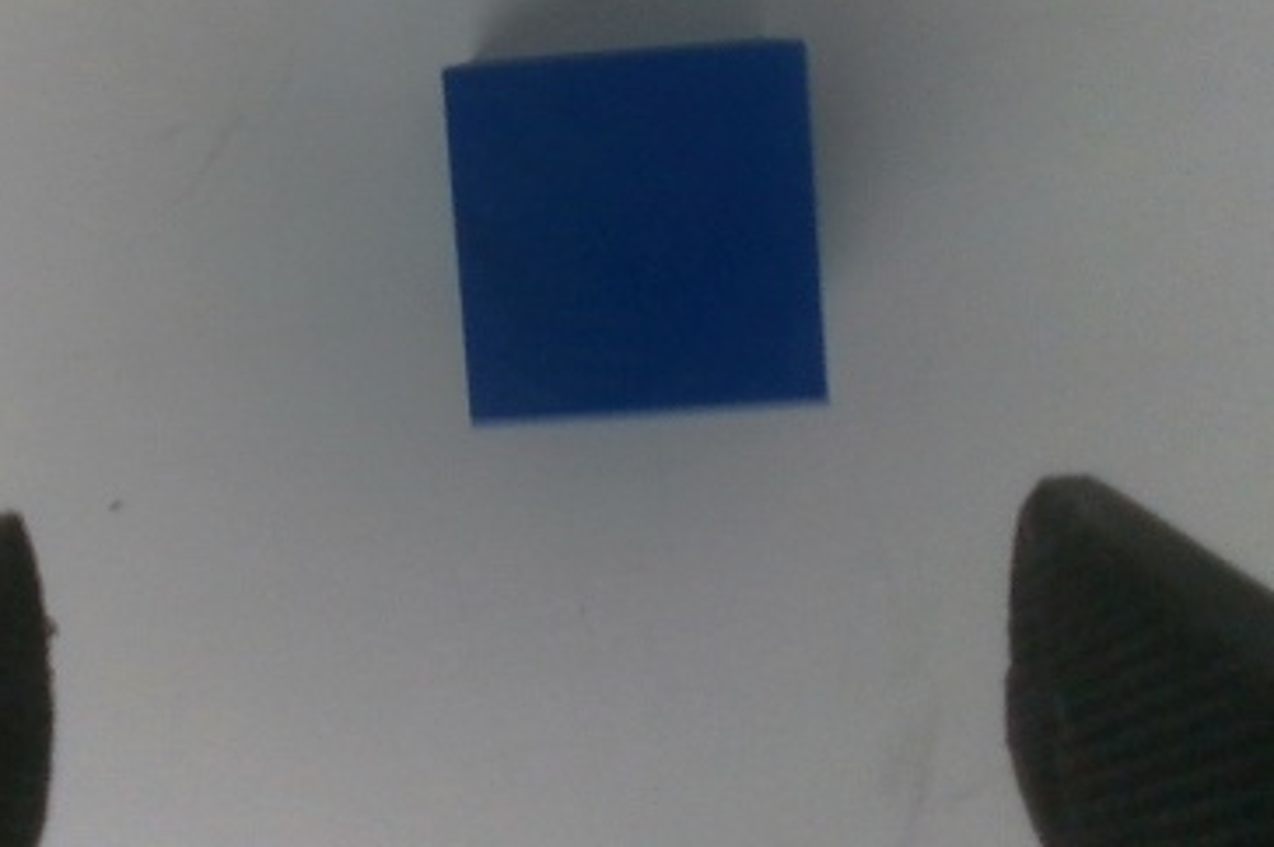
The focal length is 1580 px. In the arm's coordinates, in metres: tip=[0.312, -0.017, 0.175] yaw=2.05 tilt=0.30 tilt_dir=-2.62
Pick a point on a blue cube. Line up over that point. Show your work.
Blue cube: at (638, 236)
Where the gripper would land: (535, 426)
Offset right in the image ≈ 0.014 m
Offset up in the image ≈ 0.023 m
Image right, in the arm's axes = (cos(yaw), sin(yaw)) = (cos(2.05), sin(2.05)) = (-0.461, 0.887)
Image up, in the arm's axes = (-sin(yaw), cos(yaw)) = (-0.887, -0.461)
Move = offset right * image right + offset up * image up = 0.014 * (-0.461, 0.887) + 0.023 * (-0.887, -0.461) = (-0.027, 0.002) m
New position = tip + move = (0.312, -0.017) + (-0.027, 0.002) = (0.285, -0.015) m
Length of the move = sqrt((-0.027)^2 + 0.002^2) = 0.027 m
Lined up already (within 0.02 m)? 0.027 >= 0.02, so no
